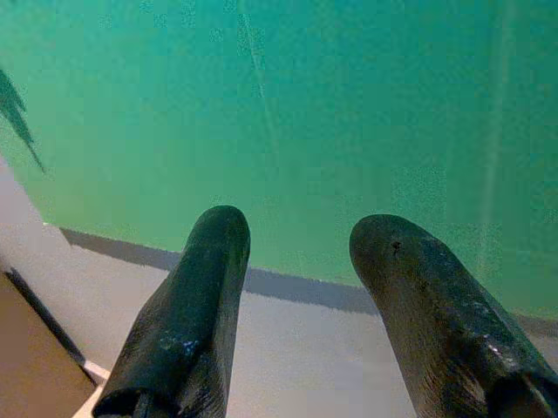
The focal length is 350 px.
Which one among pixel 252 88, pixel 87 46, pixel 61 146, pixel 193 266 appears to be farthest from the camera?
pixel 61 146

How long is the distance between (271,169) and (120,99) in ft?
0.478

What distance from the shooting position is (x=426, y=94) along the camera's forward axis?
0.177 m

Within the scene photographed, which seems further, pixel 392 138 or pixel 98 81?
pixel 98 81

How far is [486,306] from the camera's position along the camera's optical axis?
61 mm

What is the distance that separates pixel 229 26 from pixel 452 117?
13.8 centimetres

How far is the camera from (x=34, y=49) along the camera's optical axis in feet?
1.015

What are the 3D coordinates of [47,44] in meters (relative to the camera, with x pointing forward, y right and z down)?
(0.298, -0.196, -0.140)

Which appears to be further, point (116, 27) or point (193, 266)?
point (116, 27)

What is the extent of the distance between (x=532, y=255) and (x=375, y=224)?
6.30 inches

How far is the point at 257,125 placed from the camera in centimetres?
23.5

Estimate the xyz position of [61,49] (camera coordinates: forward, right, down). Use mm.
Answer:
(292, -180, -133)

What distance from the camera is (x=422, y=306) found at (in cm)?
6.6

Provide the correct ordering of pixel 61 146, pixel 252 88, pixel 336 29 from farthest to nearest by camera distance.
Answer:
pixel 61 146
pixel 252 88
pixel 336 29

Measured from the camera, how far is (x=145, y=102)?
0.276 metres

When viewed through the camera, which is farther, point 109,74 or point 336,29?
point 109,74

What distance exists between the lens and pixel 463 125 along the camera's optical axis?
17.6 centimetres

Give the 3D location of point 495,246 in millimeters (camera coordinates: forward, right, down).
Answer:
(202, 129, 23)

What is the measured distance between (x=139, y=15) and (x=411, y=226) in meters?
0.242

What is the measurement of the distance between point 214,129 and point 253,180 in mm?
47

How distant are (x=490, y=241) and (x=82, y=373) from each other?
3.476ft

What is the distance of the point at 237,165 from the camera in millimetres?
262

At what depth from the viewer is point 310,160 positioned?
22.9cm
